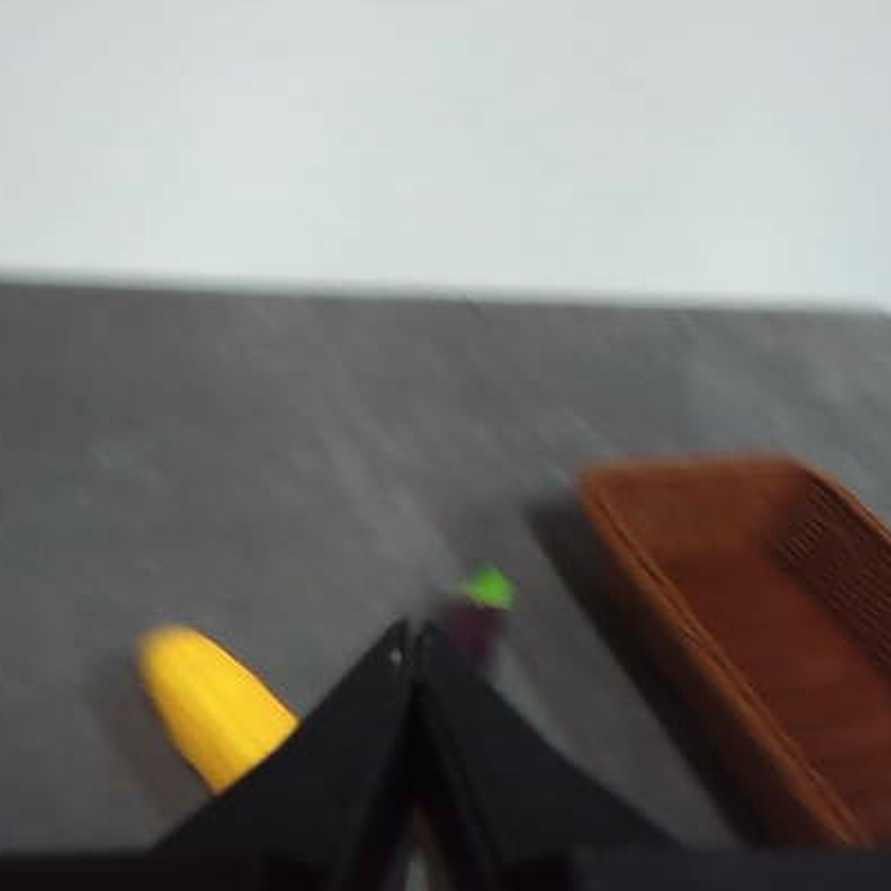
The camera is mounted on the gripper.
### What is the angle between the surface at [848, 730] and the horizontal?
1 deg

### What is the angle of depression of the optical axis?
32 deg

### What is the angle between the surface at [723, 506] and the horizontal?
84 deg

